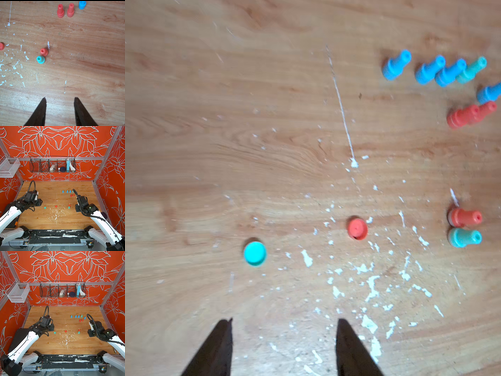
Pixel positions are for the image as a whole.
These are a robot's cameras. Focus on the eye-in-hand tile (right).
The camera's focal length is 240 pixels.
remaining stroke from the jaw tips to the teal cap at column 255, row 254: 0.155 m
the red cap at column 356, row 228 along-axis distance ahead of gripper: 0.201 m
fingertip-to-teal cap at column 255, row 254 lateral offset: 0.029 m to the left
